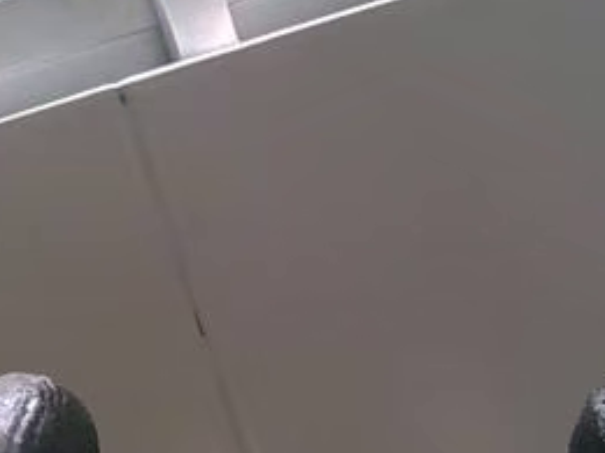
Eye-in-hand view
Input: Compare the depth of the spot at pixel (12, 47) and the spot at pixel (296, 124). Which is farther?
Output: The spot at pixel (12, 47)
Input: Compare the depth of the spot at pixel (70, 277) and the spot at pixel (87, 15). Which is farther?
Output: The spot at pixel (87, 15)
Input: Work out how far the spot at pixel (17, 168) is from the camera's viewpoint. (in centimeters)
Output: Roughly 23.1 centimeters
